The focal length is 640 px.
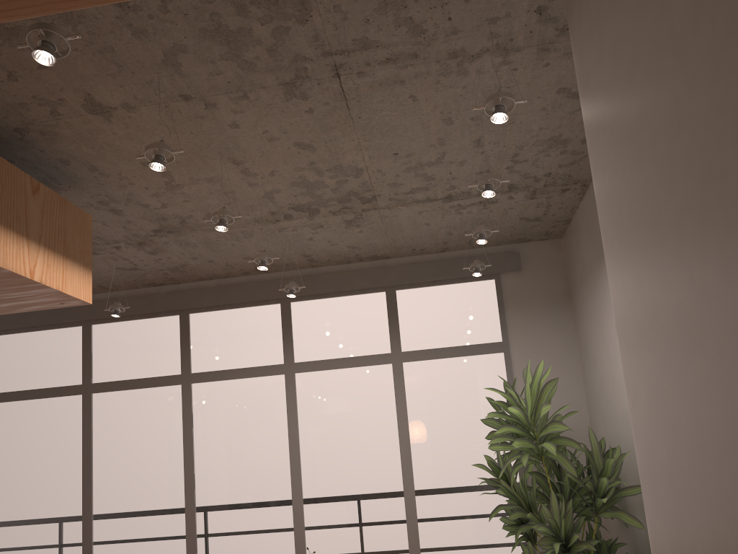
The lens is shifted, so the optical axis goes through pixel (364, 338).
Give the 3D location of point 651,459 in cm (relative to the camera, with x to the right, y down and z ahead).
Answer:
(73, 30, 161)

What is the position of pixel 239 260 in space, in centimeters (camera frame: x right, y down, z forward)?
(-112, -71, 574)

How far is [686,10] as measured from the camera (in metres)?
1.14

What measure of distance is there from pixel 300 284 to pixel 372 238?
3.25ft

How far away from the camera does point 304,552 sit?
569 cm

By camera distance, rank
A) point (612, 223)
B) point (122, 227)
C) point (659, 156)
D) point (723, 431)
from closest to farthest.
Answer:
point (723, 431) → point (659, 156) → point (612, 223) → point (122, 227)

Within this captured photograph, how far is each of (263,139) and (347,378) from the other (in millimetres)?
2752

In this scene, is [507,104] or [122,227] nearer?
[507,104]

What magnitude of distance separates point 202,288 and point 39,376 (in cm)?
185

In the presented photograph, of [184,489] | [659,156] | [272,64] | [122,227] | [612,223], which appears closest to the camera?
[659,156]

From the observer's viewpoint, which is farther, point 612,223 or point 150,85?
point 150,85

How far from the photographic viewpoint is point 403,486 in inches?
223

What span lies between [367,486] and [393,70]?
3.72 meters

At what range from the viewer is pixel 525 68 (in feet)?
10.4

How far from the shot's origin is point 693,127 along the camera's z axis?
1.16 metres

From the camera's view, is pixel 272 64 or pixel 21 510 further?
pixel 21 510

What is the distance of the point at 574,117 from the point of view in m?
3.70

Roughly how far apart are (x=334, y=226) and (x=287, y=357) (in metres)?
1.50

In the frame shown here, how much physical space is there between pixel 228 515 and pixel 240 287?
2.14m

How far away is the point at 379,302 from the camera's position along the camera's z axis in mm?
5997

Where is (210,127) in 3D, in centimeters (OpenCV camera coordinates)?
(-84, -116, 348)

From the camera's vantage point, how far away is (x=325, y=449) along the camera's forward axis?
19.1 ft

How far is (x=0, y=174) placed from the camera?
3.19m
